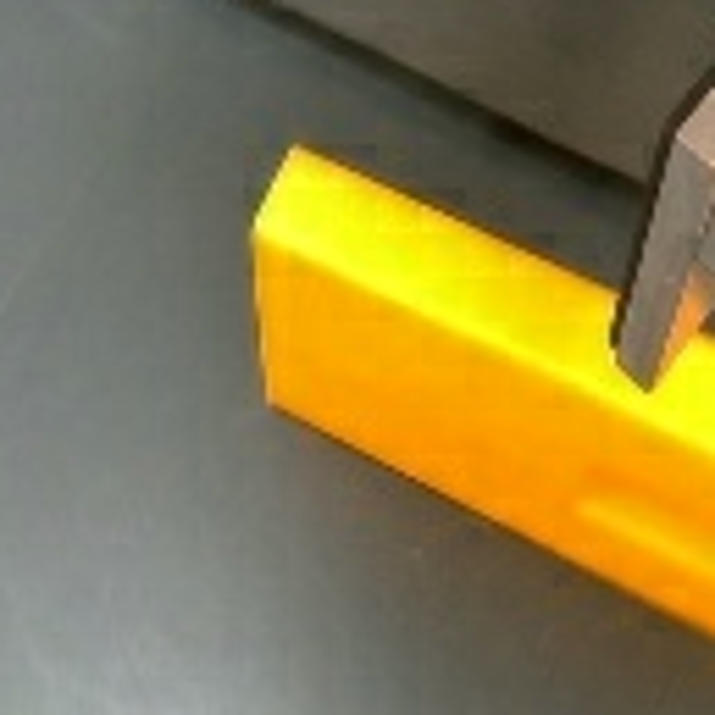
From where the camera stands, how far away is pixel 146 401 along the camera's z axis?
0.22 meters

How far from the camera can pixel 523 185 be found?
0.25m

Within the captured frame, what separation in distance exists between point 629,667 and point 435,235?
3.36 inches

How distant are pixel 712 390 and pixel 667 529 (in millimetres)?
28

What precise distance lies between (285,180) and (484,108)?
0.10 m

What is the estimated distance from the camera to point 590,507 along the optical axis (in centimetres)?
18.4

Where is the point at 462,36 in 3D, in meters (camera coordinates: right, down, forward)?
(0.031, -0.071, 0.248)

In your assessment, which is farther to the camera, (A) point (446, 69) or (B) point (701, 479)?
(A) point (446, 69)

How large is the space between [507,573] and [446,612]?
16mm

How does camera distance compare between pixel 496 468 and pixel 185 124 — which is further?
pixel 185 124

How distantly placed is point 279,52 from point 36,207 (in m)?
0.08

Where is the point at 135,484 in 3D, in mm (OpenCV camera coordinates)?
(-52, 22, 209)

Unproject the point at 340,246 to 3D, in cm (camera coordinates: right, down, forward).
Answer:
(-0.3, -1.7, 17.1)

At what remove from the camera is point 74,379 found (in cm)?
22.0

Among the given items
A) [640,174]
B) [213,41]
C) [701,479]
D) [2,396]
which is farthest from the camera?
[213,41]

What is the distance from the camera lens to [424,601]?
0.650 feet

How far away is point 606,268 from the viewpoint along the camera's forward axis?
237mm

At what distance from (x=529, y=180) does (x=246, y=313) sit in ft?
0.29

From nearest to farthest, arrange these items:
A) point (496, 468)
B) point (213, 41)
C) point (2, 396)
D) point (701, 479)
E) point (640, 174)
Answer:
point (701, 479) → point (496, 468) → point (2, 396) → point (640, 174) → point (213, 41)

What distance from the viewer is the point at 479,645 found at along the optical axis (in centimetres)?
19.4

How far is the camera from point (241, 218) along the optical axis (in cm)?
24.2

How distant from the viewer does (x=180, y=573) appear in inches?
7.88

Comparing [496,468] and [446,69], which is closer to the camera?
[496,468]
